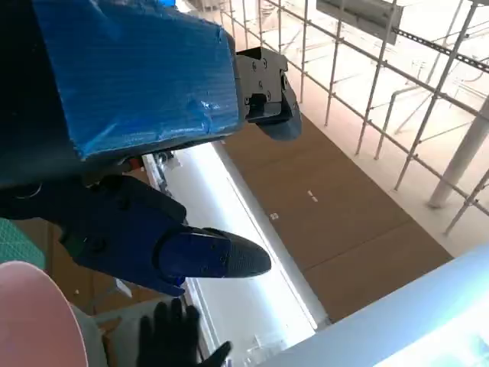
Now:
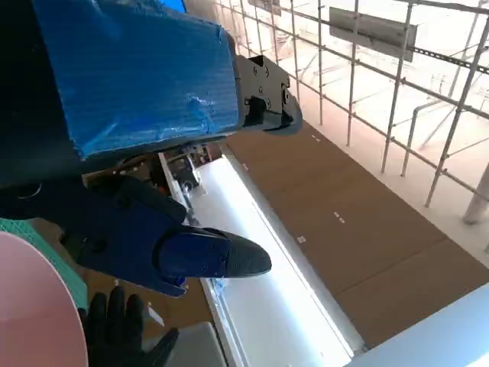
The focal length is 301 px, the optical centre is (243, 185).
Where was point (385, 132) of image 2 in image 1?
[363, 115]
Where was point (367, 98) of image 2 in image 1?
[348, 78]
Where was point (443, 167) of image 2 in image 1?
[415, 152]
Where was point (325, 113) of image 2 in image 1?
[306, 91]
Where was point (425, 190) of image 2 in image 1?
[396, 174]
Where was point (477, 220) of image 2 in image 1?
[441, 205]
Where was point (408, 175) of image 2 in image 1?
[381, 158]
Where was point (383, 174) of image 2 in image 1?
[357, 156]
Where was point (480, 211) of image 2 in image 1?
[444, 196]
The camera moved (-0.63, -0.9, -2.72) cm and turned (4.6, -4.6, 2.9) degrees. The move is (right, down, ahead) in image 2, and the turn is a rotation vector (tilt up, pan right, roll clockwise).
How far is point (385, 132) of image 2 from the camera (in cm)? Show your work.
In image 1: (363, 115)
Lens distortion: small
With the camera's turn undone = (363, 115) rotated by (-4.6, 4.6, -2.9) degrees = (387, 131)
Shift in x = 387 - 385 = 2 px, too small to triangulate
Depth ~ 281.6 cm
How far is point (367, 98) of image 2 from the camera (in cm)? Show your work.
In image 1: (348, 78)
Lens distortion: small
With the camera's turn undone = (348, 78) rotated by (-4.6, 4.6, -2.9) degrees = (368, 96)
Shift in y = 96 - 98 = -2 px, too small to triangulate
Depth ~ 298.0 cm
